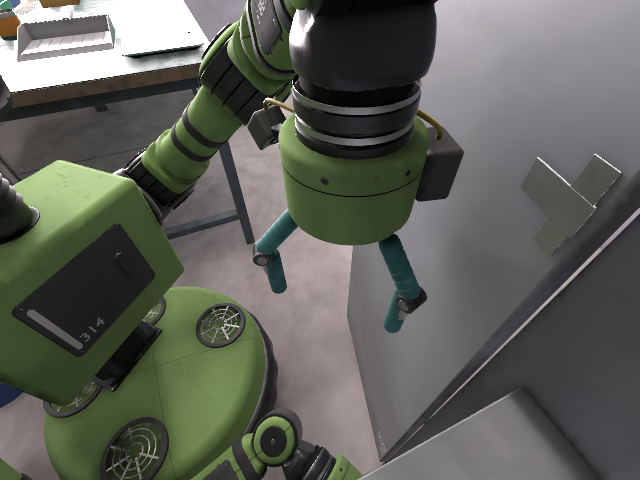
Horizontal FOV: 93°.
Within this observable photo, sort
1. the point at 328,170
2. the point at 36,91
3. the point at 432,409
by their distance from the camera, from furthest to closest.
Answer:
the point at 36,91 > the point at 432,409 > the point at 328,170

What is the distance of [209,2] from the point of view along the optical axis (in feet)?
8.50

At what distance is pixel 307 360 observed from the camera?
40.45 inches

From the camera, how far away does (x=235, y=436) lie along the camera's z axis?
2.361 ft

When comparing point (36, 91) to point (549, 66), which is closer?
point (549, 66)

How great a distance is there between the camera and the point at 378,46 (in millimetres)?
118

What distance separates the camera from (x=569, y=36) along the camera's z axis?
0.15m

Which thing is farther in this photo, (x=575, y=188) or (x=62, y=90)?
(x=62, y=90)

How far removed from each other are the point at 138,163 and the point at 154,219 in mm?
98

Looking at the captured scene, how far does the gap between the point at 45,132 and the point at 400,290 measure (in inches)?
113.54

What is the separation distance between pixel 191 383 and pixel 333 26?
0.84 metres

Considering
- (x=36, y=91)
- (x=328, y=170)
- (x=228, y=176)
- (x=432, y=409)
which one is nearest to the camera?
(x=328, y=170)

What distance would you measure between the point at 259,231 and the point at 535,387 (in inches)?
50.90

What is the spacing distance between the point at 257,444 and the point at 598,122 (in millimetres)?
483

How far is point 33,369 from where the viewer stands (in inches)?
15.04

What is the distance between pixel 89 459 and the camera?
65.7cm

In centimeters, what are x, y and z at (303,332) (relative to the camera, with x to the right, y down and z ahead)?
(-5.9, 33.2, 109.5)

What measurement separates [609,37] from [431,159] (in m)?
0.09

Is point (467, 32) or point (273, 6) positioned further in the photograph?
point (467, 32)

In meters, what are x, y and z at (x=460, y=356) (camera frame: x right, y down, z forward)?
(0.137, 0.114, 0.298)

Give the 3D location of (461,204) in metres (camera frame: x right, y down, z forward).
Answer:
(0.123, -0.031, 0.264)

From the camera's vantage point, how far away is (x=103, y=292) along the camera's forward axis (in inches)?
17.49

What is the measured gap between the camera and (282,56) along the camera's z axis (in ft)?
0.70
